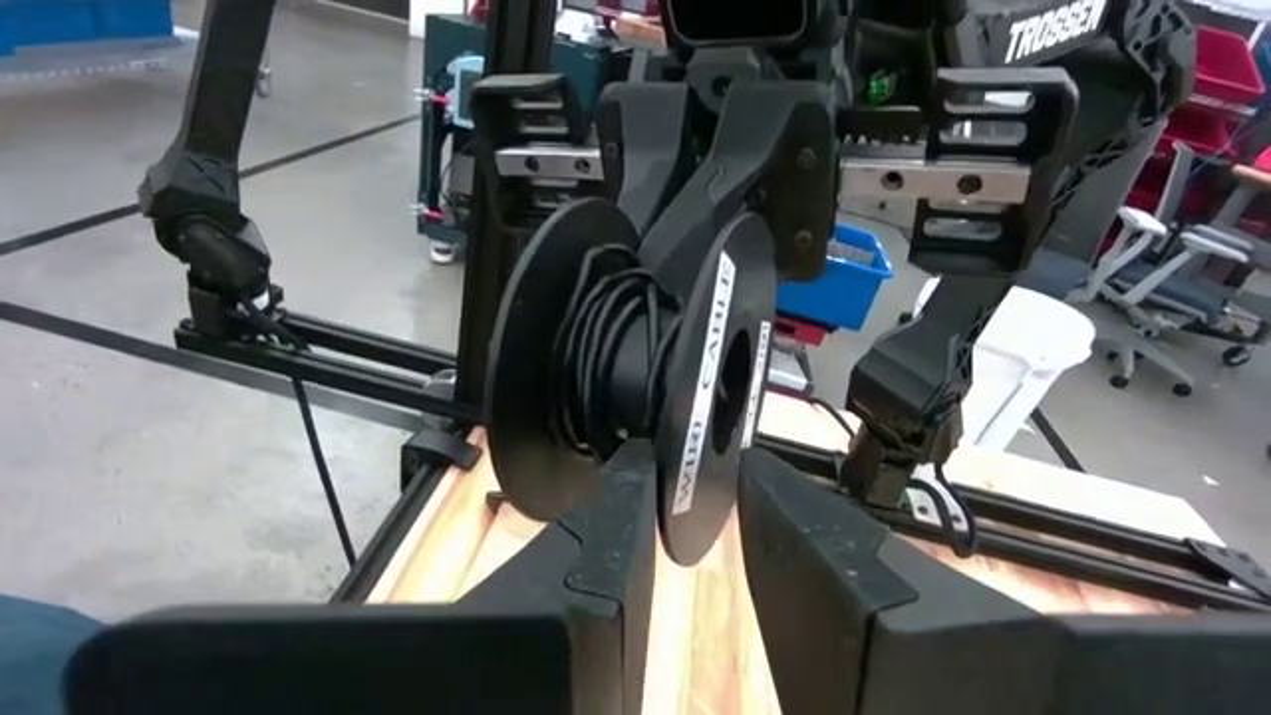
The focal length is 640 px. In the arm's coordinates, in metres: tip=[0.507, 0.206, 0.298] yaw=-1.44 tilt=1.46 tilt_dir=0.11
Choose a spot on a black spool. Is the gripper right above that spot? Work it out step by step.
Black spool: pixel (646, 368)
Going straight down, the gripper lands at: (680, 546)
Gap right in the picture: about -0.010 m
Gap up in the picture: about 0.024 m
Picture right, in the arm's axes = (cos(yaw), sin(yaw)) = (cos(-1.44), sin(-1.44)) = (0.130, -0.991)
Picture up, in the arm's axes = (-sin(yaw), cos(yaw)) = (0.991, 0.130)
Move = gap right * picture right + gap up * picture up = -0.010 * (0.130, -0.991) + 0.024 * (0.991, 0.130) = (0.022, 0.013) m
New position = tip + move = (0.507, 0.206) + (0.022, 0.013) = (0.529, 0.219) m
Distance to move = sqrt(0.022^2 + 0.013^2) = 0.026 m
Lined up (within 0.02 m)? 0.026 >= 0.02, so no
